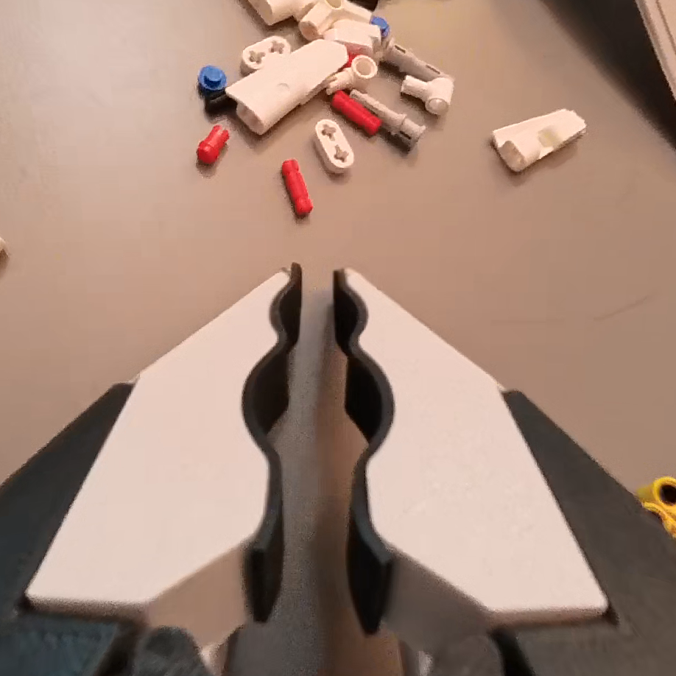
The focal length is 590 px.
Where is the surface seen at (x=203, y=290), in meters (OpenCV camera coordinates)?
(-0.034, -0.012, 0.148)

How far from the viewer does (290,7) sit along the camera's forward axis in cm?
17.1

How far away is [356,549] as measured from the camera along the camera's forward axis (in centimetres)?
7.8

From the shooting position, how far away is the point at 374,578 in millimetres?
73

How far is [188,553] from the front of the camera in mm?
69

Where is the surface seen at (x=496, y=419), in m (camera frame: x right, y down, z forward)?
(0.023, 0.012, 0.089)

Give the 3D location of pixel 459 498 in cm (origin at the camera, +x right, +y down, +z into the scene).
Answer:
(1.5, 2.0, 7.7)

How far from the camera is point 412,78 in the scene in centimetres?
18.0

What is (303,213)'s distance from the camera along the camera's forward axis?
16.0 centimetres

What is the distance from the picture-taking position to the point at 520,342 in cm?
17.5

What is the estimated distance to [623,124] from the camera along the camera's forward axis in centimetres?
21.1

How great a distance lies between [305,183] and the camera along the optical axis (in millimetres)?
165
